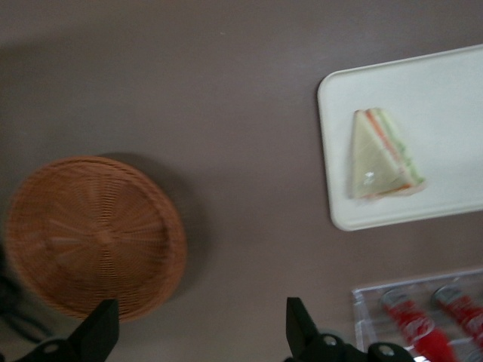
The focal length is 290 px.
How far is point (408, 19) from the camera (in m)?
0.454
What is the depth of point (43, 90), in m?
0.481
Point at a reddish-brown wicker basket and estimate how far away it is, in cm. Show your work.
Location: (90, 234)
Edge pixels: (5, 232), (185, 243)
Apparent size = sqrt((185 - 5)^2 + (243 - 232)^2) = 180 px
Actual size: about 29.3 cm
Depth = focal length * actual size / apparent size = 290 * 29.3 / 180 = 47.2 cm
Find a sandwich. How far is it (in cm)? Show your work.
Location: (381, 154)
Edge pixels: (387, 114), (387, 195)
Apparent size = 195 - 114 = 81 px
Actual size: about 13.6 cm
Depth = focal length * actual size / apparent size = 290 * 13.6 / 81 = 48.7 cm
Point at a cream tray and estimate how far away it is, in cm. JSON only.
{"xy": [445, 98], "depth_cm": 47.5}
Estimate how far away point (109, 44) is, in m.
0.466
